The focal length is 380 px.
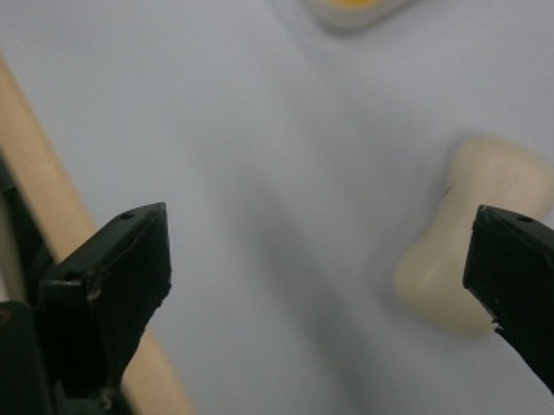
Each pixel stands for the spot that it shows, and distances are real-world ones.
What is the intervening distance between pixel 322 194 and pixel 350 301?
0.06 metres

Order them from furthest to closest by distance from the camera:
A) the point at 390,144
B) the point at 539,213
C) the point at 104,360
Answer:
the point at 390,144 > the point at 539,213 > the point at 104,360

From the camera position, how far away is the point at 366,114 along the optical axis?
0.671ft

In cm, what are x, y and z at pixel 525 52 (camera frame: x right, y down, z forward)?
(13.9, -8.7, 20.8)

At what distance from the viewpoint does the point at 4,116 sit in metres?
0.21

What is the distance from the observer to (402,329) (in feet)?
0.61

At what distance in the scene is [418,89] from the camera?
0.21 meters

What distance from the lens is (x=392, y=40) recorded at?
211mm

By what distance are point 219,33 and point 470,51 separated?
5.58 inches

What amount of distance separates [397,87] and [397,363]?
14.6 cm

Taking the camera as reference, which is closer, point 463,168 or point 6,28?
point 463,168

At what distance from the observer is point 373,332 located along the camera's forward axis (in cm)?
18.7

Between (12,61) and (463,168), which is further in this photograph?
(12,61)

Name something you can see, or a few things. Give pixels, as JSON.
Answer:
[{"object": "bar", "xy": [466, 237]}]

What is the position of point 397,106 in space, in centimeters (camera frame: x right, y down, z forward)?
(6.6, -5.5, 20.5)

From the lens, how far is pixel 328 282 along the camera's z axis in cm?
19.2

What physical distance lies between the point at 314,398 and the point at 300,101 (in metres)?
0.15

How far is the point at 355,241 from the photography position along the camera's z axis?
0.20 meters
